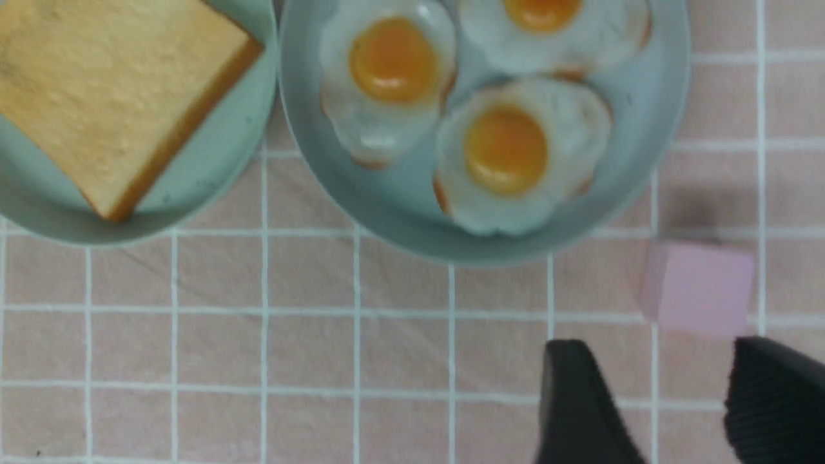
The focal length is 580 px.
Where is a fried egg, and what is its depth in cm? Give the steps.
Location: (523, 139)
Edges: (436, 150), (597, 163)
Span in pixels = sqrt((597 - 436)**2 + (163 - 150)**2) = 162 px
True span ~ 7.6 cm
Depth = focal length * true span / span in pixels = 580 * 7.6 / 162 = 27.2 cm
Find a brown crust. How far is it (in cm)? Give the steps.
Location: (233, 71)
Edges: (111, 221), (257, 41)
Span in pixels = sqrt((257 - 111)**2 + (221 - 41)**2) = 232 px
True span ~ 11.5 cm
Depth = focal length * true span / span in pixels = 580 * 11.5 / 232 = 28.8 cm
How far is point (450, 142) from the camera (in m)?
0.281
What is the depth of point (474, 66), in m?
0.283
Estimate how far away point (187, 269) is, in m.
0.304
